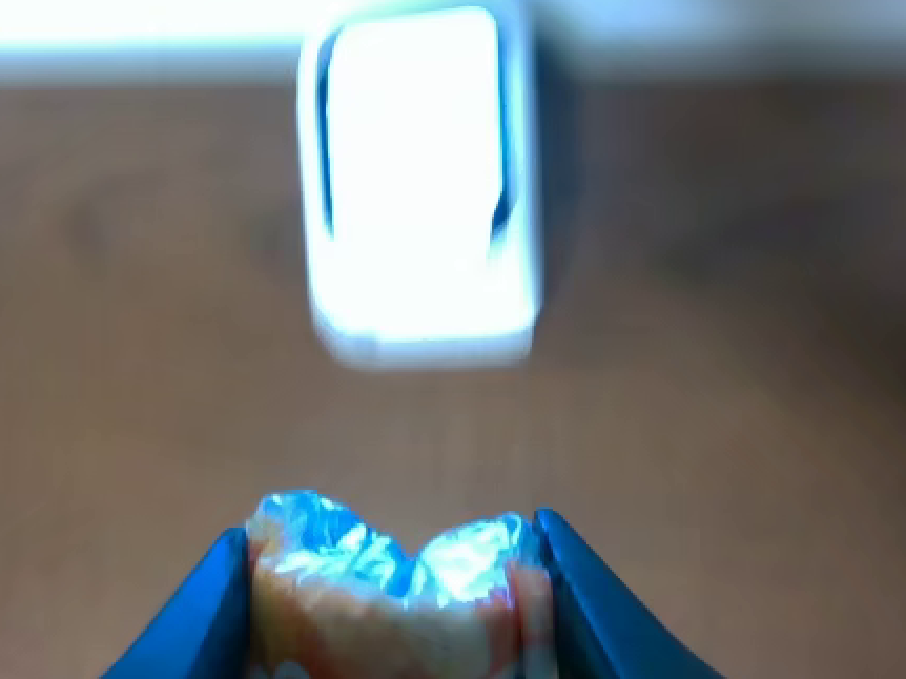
### gap between jaw tips and the packet?
2.3 cm

